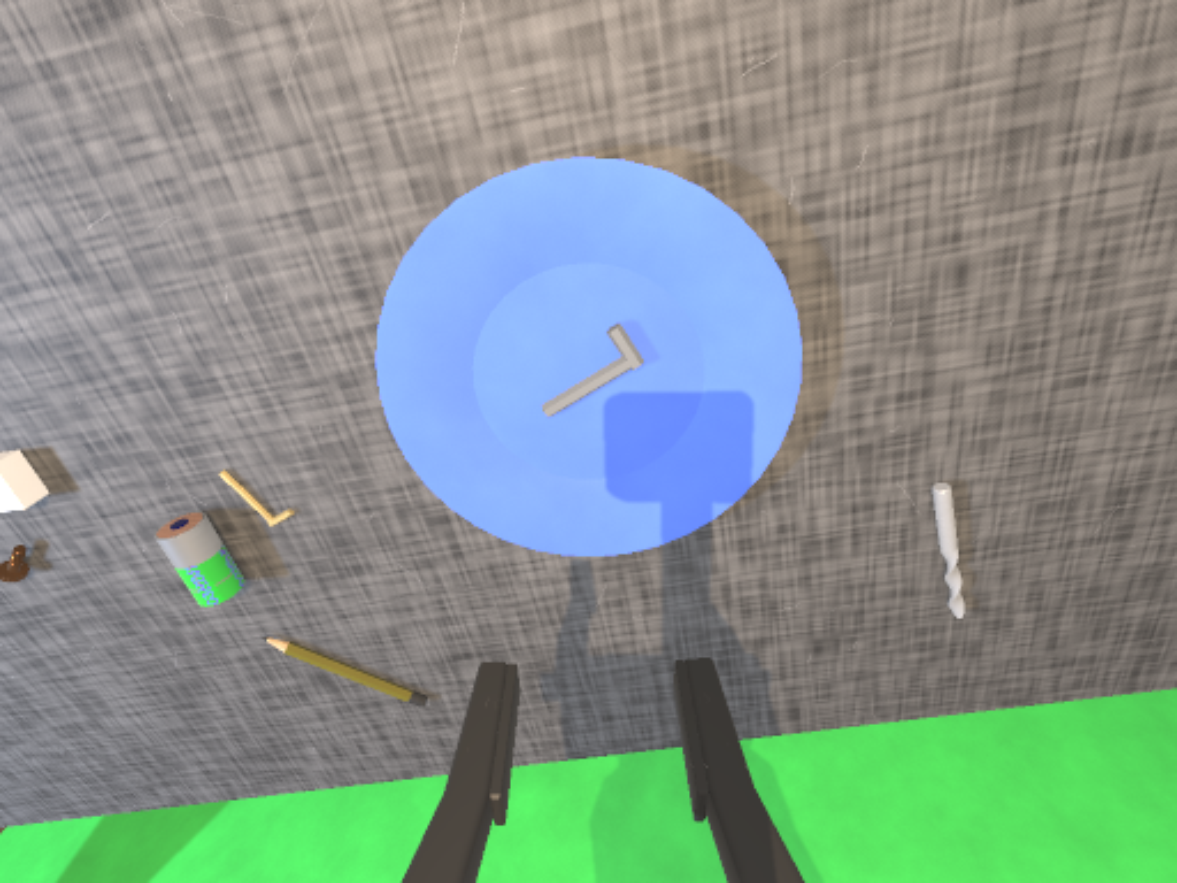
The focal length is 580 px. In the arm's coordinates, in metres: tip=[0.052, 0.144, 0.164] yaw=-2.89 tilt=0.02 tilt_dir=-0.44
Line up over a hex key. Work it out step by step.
Hex key: pixel (603, 375)
Where the gripper would land: (595, 374)
Error right in the image ≈ 0.004 m
Error up in the image ≈ 0.000 m
Image right, in the arm's axes = (cos(yaw), sin(yaw)) = (cos(-2.89), sin(-2.89)) = (-0.969, -0.249)
Image up, in the arm's axes = (-sin(yaw), cos(yaw)) = (0.249, -0.969)
Move = error right * image right + error up * image up = 0.004 * (-0.969, -0.249) + 0.000 * (0.249, -0.969) = (-0.004, -0.001) m
Goal = tip + move = (0.052, 0.144) + (-0.004, -0.001) = (0.048, 0.143) m
Distance to move = sqrt((-0.004)^2 + (-0.001)^2) = 0.004 m
Lined up before moving (within 0.02 m)? 0.004 < 0.02, so yes
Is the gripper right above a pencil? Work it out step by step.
Pencil: pixel (348, 672)
Where the gripper would land: (595, 374)
Error right in the image ≈ -0.170 m
Error up in the image ≈ -0.213 m
Image right, in the arm's axes = (cos(yaw), sin(yaw)) = (cos(-2.89), sin(-2.89)) = (-0.969, -0.249)
Image up, in the arm's axes = (-sin(yaw), cos(yaw)) = (0.249, -0.969)
Move = error right * image right + error up * image up = -0.170 * (-0.969, -0.249) + (-0.213) * (0.249, -0.969) = (0.112, 0.249) m
Goal = tip + move = (0.052, 0.144) + (0.112, 0.249) = (0.164, 0.393) m
Distance to move = sqrt(0.112^2 + 0.249^2) = 0.273 m
Lined up (within 0.02 m)? 0.273 >= 0.02, so no
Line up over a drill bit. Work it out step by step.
Drill bit: pixel (948, 543)
Where the gripper would land: (595, 374)
Error right in the image ≈ 0.202 m
Error up in the image ≈ -0.108 m
Image right, in the arm's axes = (cos(yaw), sin(yaw)) = (cos(-2.89), sin(-2.89)) = (-0.969, -0.249)
Image up, in the arm's axes = (-sin(yaw), cos(yaw)) = (0.249, -0.969)
Move = error right * image right + error up * image up = 0.202 * (-0.969, -0.249) + (-0.108) * (0.249, -0.969) = (-0.223, 0.054) m
Goal = tip + move = (0.052, 0.144) + (-0.223, 0.054) = (-0.171, 0.198) m
Distance to move = sqrt((-0.223)^2 + 0.054^2) = 0.229 m
Lined up before moving (within 0.02 m)? 0.229 >= 0.02, so no
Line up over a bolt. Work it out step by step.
Bolt: pixel (14, 566)
Where the gripper would land: (595, 374)
Error right in the image ≈ -0.350 m
Error up in the image ≈ -0.117 m
Image right, in the arm's axes = (cos(yaw), sin(yaw)) = (cos(-2.89), sin(-2.89)) = (-0.969, -0.249)
Image up, in the arm's axes = (-sin(yaw), cos(yaw)) = (0.249, -0.969)
Move = error right * image right + error up * image up = -0.350 * (-0.969, -0.249) + (-0.117) * (0.249, -0.969) = (0.310, 0.201) m
Goal = tip + move = (0.052, 0.144) + (0.310, 0.201) = (0.362, 0.345) m
Distance to move = sqrt(0.310^2 + 0.201^2) = 0.369 m
Lined up before moving (within 0.02 m)? 0.369 >= 0.02, so no
